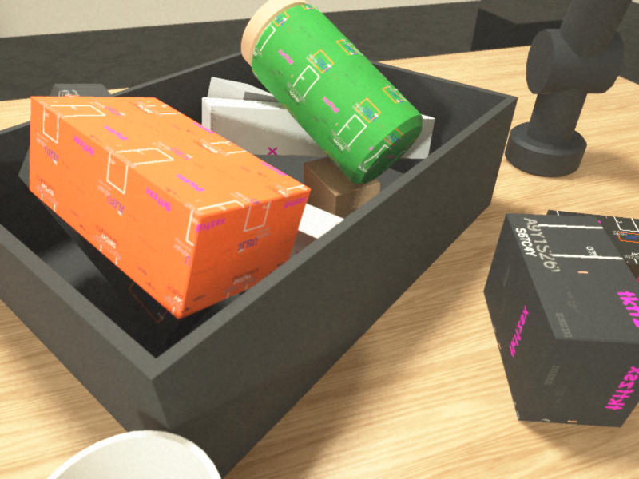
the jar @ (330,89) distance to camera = 35.9 centimetres
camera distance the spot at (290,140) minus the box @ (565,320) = 13.3 centimetres
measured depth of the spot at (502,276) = 36.3 centimetres
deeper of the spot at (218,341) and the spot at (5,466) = the spot at (5,466)
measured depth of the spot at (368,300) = 35.6 centimetres
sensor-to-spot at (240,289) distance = 28.3 centimetres
